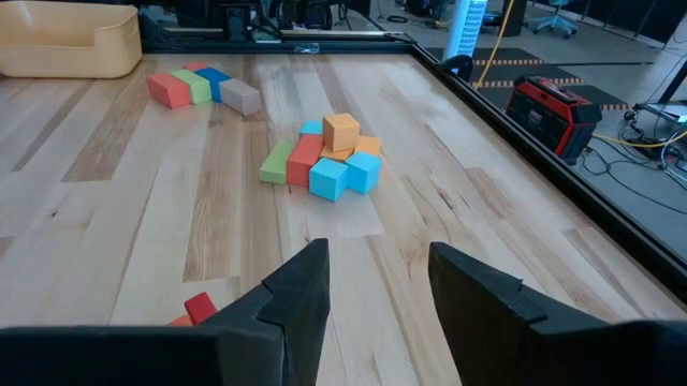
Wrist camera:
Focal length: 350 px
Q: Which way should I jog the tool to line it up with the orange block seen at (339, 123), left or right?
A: left
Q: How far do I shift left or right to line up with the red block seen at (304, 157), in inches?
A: 2.3 inches to the left
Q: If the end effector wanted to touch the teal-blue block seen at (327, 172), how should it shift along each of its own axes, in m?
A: 0.032 meters to the left; 0.044 meters down; 0.236 meters forward
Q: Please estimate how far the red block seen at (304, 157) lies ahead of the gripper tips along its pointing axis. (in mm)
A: 257 millimeters
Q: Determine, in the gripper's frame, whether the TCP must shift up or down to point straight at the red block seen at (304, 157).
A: down
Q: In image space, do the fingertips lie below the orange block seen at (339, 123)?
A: yes
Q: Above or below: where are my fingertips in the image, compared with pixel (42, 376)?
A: above
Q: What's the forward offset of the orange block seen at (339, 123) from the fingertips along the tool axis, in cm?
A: 27.1 centimeters
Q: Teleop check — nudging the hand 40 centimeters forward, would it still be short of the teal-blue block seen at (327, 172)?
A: no
